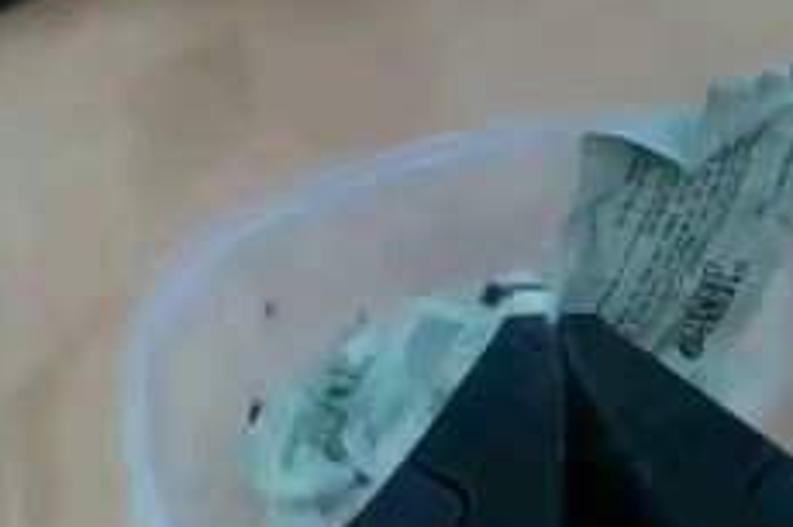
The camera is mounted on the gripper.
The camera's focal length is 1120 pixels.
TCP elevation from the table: 15.5cm.
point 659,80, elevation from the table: 0.0cm.
